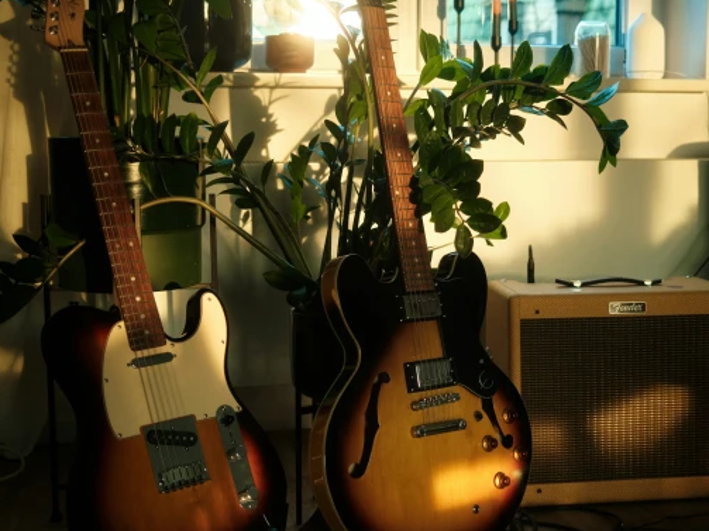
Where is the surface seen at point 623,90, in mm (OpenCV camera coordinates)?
(649, -422, 2272)

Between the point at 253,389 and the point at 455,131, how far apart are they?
926mm

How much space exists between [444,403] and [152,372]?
40 cm

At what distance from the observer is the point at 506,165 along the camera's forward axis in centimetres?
218

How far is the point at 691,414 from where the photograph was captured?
174cm

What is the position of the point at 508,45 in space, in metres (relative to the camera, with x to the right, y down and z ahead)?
(0.39, -0.56, 2.40)

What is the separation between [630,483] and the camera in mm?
1732

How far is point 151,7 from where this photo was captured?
1.54 m

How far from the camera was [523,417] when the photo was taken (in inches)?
54.6

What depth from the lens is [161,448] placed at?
4.27 ft

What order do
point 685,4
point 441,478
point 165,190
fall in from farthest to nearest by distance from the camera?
point 685,4 → point 165,190 → point 441,478

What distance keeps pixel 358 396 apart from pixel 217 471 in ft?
0.76

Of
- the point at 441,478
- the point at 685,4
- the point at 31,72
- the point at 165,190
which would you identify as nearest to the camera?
the point at 441,478

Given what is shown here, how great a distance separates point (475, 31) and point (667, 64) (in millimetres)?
529

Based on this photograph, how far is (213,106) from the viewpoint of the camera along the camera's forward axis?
2108mm

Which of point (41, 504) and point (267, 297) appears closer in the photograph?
point (41, 504)

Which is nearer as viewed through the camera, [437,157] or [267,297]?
[437,157]

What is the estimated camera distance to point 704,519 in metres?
1.68

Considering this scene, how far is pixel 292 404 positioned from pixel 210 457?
3.18ft

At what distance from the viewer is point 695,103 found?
232cm

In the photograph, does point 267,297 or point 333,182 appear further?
point 267,297

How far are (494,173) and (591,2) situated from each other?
0.67 metres

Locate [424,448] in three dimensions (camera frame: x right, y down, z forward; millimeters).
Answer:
(95, 245, 1282)
